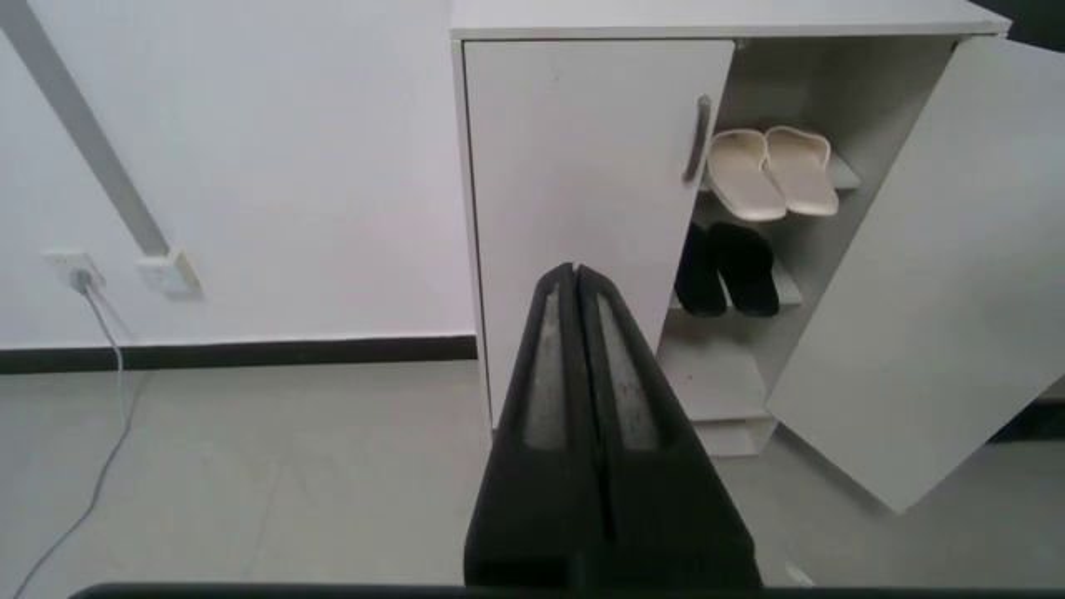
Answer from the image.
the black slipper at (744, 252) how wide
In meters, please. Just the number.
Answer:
0.091
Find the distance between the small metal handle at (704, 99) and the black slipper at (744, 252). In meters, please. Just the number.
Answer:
0.442
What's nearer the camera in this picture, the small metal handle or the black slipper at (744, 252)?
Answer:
small metal handle
